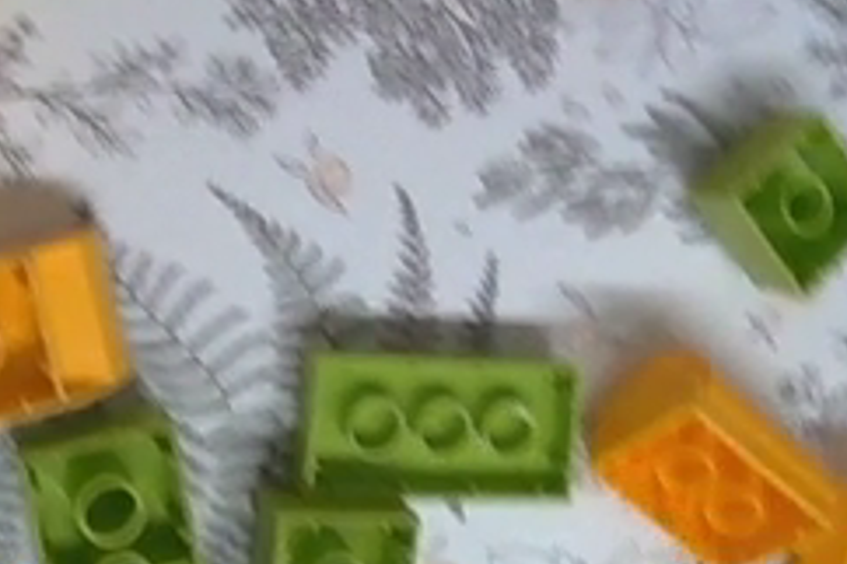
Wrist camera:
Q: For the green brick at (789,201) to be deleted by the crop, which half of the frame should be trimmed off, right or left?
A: right
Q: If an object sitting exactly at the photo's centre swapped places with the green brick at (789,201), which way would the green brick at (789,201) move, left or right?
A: left
